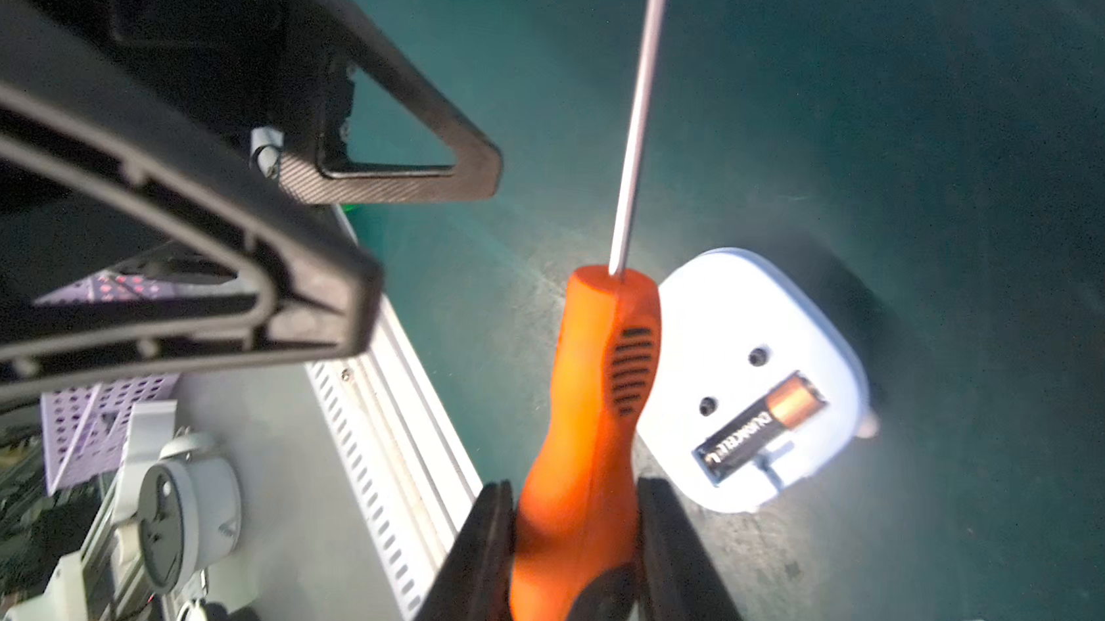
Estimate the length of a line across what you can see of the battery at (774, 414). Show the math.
Real size ≈ 5.5 cm
Opposite edges: (702, 467), (814, 386)
Size in the image = √((814 − 702)² + (467 − 386)²) = 138 px
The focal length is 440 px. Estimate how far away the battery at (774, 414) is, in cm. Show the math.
Distance = focal length × real size ÷ size in the image = 440 × 5.5 ÷ 138 = 17.5 cm
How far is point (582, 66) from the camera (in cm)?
27.8
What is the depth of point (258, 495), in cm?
45.0
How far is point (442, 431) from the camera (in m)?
0.32
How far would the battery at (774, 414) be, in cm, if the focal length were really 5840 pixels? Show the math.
Distance = focal length × real size ÷ size in the image = 5840 × 5.5 ÷ 138 = 232.8 cm
